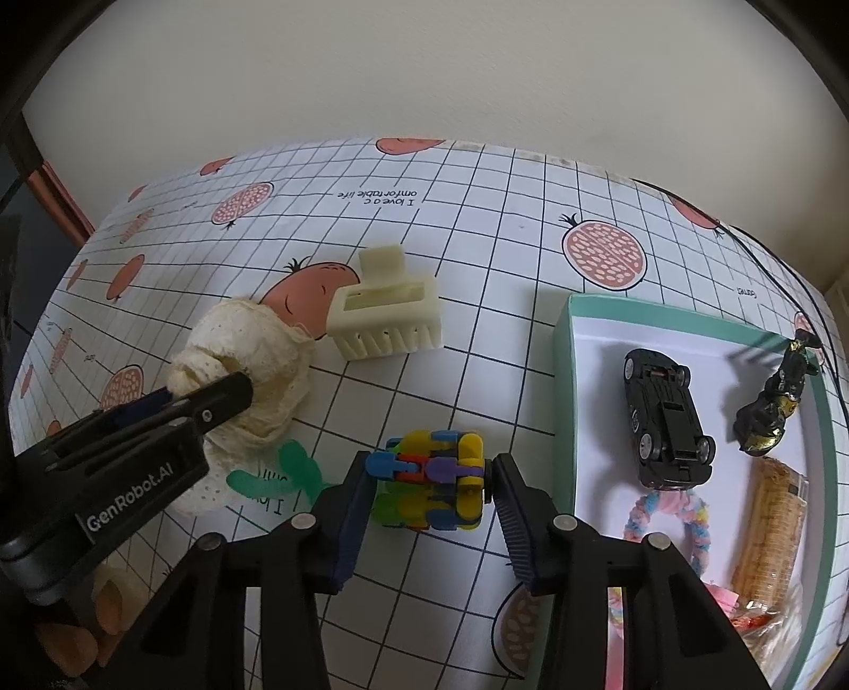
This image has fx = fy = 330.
How far away does the multicoloured block toy seen at (434, 475) sit from the point where this was shot in cm? Format: JSON
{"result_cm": 10.0}

How far should the jaws open to grab the multicoloured block toy seen at (434, 475) in cm? Format: JSON
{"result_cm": 3.4}

